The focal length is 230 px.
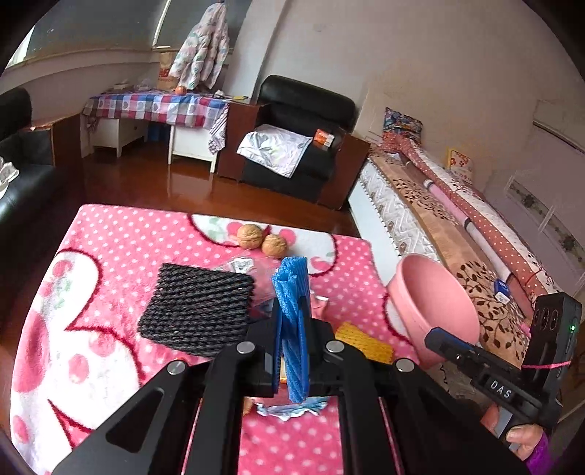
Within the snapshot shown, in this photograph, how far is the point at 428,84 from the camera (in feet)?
4.567

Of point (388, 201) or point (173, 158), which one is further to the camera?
point (173, 158)

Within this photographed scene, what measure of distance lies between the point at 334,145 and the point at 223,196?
0.847 meters

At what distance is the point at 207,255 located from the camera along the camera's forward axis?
0.957 feet

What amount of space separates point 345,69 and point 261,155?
122.3 cm

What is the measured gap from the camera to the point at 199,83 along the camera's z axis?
4.304 feet

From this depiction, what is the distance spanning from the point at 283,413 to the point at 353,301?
7.56 inches

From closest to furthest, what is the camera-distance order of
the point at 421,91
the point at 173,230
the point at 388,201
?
the point at 173,230
the point at 388,201
the point at 421,91

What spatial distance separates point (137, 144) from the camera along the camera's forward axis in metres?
1.578

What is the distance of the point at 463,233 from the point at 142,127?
95.67 inches

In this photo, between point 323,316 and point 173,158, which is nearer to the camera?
point 323,316

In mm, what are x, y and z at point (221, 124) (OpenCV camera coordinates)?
(-438, -773, 1216)

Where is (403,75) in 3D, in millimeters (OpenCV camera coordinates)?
(1014, -1555, 1386)

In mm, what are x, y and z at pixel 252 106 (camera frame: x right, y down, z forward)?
(-234, -856, 1153)

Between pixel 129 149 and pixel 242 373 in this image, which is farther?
pixel 129 149

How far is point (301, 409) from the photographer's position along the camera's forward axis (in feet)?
0.569

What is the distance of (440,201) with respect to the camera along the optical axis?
0.962 metres

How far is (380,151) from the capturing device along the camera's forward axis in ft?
4.789

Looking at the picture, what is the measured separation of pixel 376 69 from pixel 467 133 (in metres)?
1.151

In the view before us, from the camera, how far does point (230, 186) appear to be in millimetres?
1452

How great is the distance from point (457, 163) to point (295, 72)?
176.7 centimetres

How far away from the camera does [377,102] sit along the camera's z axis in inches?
60.99

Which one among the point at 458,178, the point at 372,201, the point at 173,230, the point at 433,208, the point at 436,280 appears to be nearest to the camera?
the point at 173,230
